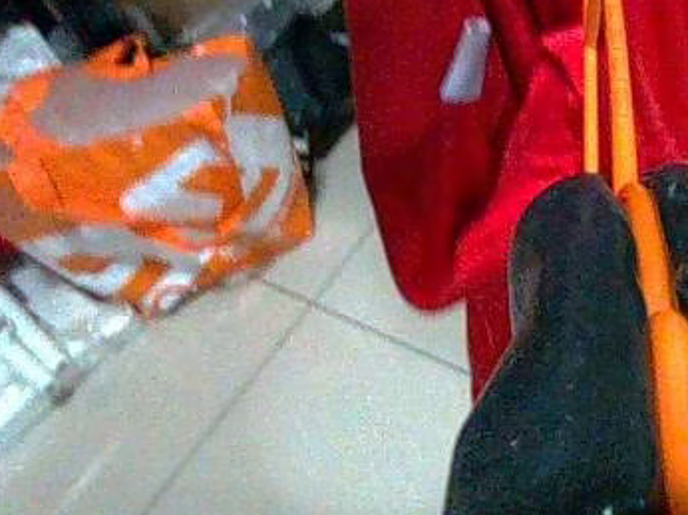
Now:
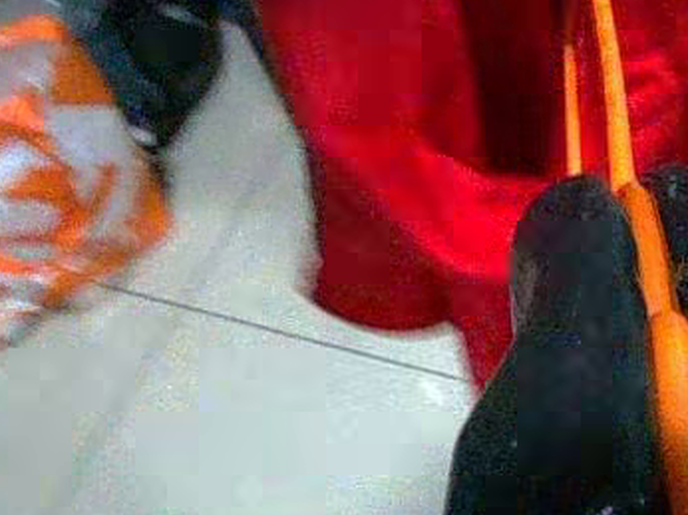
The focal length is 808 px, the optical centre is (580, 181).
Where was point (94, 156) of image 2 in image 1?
[259, 159]
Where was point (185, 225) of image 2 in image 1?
[324, 229]
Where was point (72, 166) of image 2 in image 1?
[240, 165]
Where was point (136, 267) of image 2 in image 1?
[277, 260]
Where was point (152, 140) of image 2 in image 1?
[307, 150]
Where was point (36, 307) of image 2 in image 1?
[191, 284]
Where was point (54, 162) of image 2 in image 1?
[226, 160]
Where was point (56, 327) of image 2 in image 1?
[205, 303]
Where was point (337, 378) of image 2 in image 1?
[437, 391]
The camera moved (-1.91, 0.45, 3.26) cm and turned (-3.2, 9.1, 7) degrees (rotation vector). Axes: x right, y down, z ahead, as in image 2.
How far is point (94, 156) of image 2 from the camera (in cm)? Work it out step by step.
In image 1: (259, 159)
Lens distortion: small
With the camera's turn undone = (259, 159) rotated by (3.2, -9.1, -7) degrees = (95, 161)
Shift in y = 161 - 156 = 5 px, too small to triangulate
Depth by eye ≈ 83.8 cm
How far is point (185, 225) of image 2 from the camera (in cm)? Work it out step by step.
In image 1: (324, 229)
Lens distortion: small
With the camera's turn undone = (324, 229) rotated by (3.2, -9.1, -7) degrees = (181, 226)
Shift in x = 181 - 185 = -4 px, too small to triangulate
Depth by eye ≈ 98.0 cm
